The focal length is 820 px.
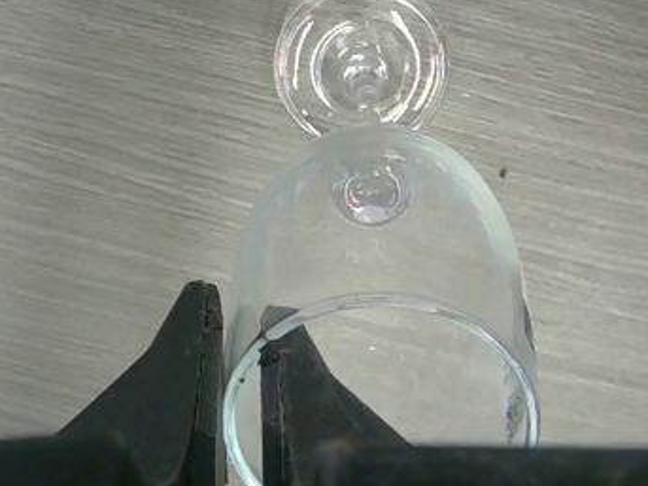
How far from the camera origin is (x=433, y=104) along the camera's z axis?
13.26 inches

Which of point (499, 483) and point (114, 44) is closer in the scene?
point (499, 483)

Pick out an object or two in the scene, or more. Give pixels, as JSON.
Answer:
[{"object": "wine glass", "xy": [395, 256]}]

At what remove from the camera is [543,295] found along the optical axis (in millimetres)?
368

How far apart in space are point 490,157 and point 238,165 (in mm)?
105

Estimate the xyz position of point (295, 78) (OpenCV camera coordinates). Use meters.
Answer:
(-0.012, -0.067, 0.333)

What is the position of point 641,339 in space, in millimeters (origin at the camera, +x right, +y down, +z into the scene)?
(141, 43, 376)

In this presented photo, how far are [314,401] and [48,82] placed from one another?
275mm

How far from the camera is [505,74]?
0.333m

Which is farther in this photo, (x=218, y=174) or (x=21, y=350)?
(x=21, y=350)

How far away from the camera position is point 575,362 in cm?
38.0

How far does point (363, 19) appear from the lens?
1.064 feet

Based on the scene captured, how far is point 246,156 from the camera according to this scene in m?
0.344

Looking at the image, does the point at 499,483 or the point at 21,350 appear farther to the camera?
the point at 21,350

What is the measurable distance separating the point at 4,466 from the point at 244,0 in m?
0.307

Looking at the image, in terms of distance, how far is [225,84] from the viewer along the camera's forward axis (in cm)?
33.3

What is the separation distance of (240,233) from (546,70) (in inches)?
5.66

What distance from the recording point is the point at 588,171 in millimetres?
348
